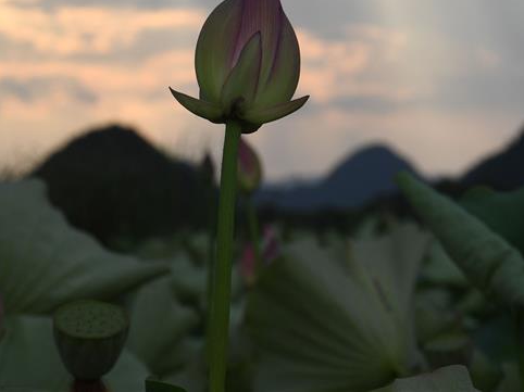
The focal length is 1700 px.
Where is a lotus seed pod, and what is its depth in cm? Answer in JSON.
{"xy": [89, 338], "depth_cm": 150.5}
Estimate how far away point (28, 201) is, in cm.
205.6
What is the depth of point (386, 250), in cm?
199.6
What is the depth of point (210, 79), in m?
1.463
